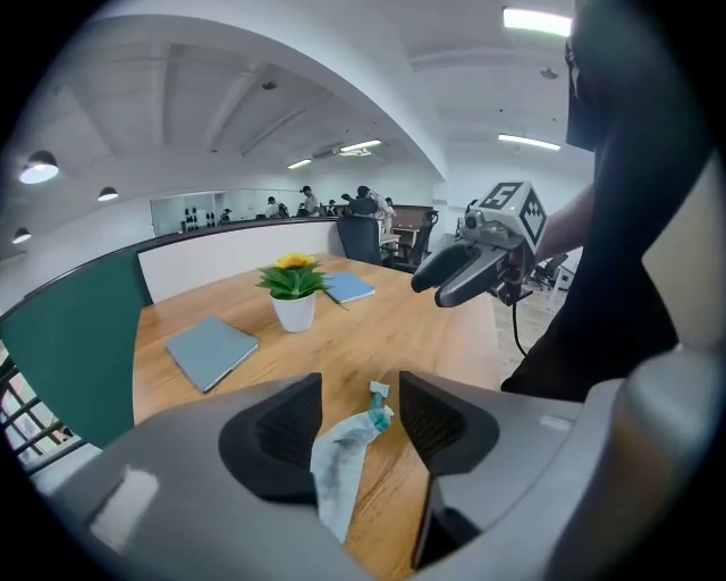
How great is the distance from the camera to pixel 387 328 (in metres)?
0.427

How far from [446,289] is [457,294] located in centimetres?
1.4

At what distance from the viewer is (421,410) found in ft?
0.229

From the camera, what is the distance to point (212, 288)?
1.844ft

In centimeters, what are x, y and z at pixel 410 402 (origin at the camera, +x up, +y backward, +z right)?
(-6.1, -8.1, 2.5)

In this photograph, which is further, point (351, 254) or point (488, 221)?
point (351, 254)

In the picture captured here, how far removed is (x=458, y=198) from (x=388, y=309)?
4.577 metres

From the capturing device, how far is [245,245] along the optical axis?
0.697m

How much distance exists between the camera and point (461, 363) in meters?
0.319

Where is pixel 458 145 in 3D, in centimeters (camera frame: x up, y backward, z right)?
(349.5, -311.8, 233.4)

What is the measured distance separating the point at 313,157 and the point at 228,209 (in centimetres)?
312.3

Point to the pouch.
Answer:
[337,463]

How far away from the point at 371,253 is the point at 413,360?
1153mm

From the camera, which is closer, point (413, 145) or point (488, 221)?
point (488, 221)

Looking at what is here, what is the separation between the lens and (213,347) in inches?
11.56

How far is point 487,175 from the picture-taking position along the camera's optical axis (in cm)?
306.0

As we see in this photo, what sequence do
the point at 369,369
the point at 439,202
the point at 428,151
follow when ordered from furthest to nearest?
the point at 439,202, the point at 428,151, the point at 369,369

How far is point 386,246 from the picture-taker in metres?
2.007
